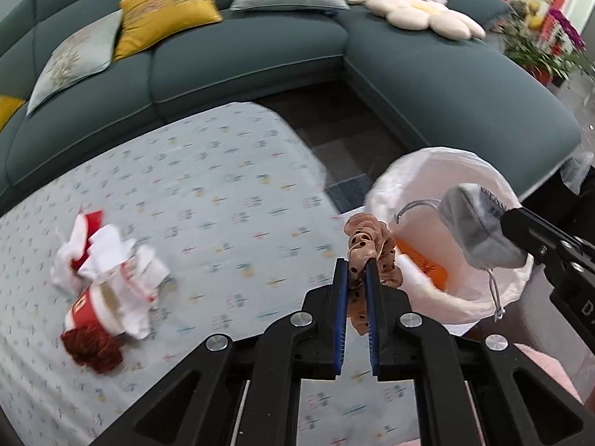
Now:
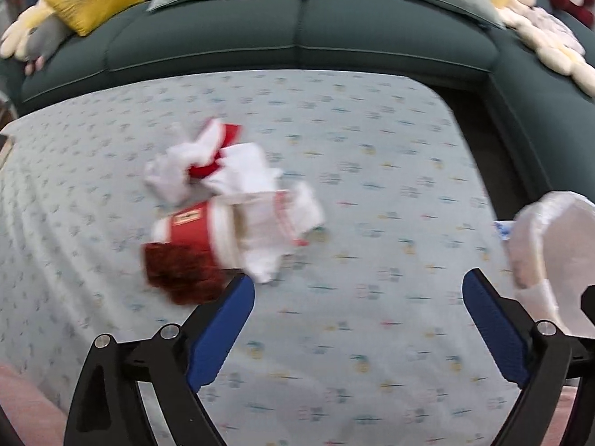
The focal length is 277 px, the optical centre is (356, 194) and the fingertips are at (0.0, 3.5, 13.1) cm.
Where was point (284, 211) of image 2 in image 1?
[130, 277]
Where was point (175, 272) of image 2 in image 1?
[83, 350]
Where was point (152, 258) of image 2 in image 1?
[67, 344]
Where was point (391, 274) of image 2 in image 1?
[237, 300]
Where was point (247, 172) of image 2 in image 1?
[102, 253]
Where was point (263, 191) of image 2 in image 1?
[115, 266]
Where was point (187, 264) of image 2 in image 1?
[87, 340]
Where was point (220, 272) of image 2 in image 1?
[110, 339]
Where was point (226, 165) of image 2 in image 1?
[91, 252]
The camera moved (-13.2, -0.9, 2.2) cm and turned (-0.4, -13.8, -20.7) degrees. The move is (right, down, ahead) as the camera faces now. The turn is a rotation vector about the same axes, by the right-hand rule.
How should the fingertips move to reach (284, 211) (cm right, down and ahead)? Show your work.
In image 1: (130, 277)
Lens distortion: too large to triangulate
Depth ≈ 23.9 cm
Right of the camera = (x - centre x) × depth / focal length = (284 - 356) × 23.9 / 277 = -6.2 cm
Down from the camera = (y - centre y) × depth / focal length = (211 - 194) × 23.9 / 277 = 1.5 cm
Offset = (right, down, depth) - fingertips = (-6.2, 1.5, 23.9) - (0.0, 3.5, 13.1) = (-6.2, -2.0, 10.8) cm
If I closed now, would that point be between the fingertips? no
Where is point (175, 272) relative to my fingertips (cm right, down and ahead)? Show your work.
In image 1: (83, 350)
Lens distortion: too large to triangulate
Depth ≈ 19.2 cm
Right of the camera ≈ -15.5 cm
Down from the camera ≈ 6.6 cm
Offset = (right, down, depth) - fingertips = (-15.5, 6.6, 19.2) - (0.0, 3.5, 13.1) = (-15.5, 3.1, 6.1) cm
If I closed now, would that point be between the fingertips? no
